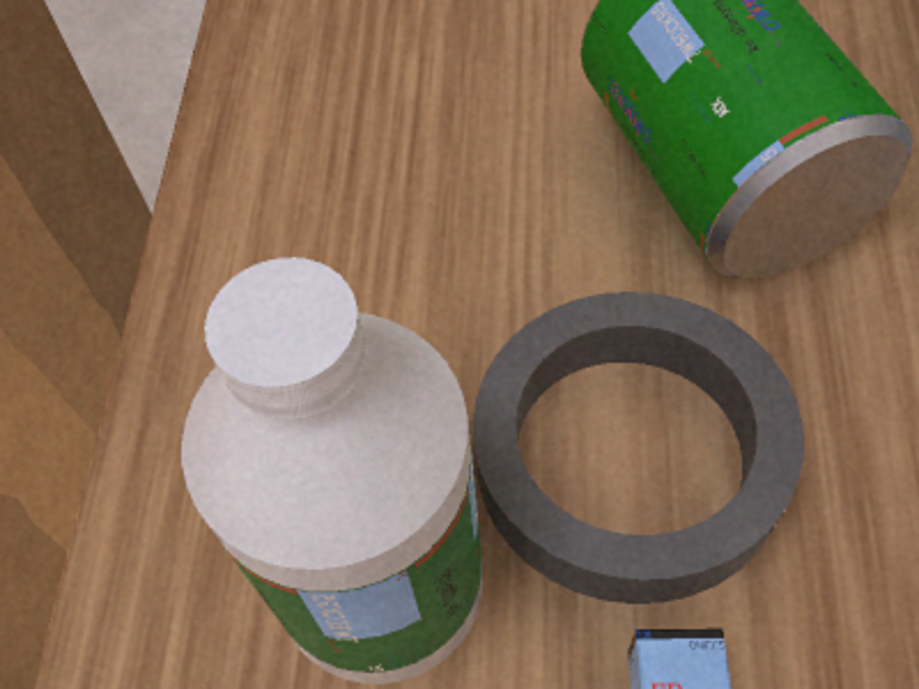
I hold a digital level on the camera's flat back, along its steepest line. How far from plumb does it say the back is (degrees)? 58°.
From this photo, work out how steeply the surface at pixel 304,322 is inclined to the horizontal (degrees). 0°.
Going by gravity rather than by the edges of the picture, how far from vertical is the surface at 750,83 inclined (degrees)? 69°.
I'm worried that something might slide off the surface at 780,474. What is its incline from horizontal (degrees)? 0°.
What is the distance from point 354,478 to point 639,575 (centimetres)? 12 centimeters.
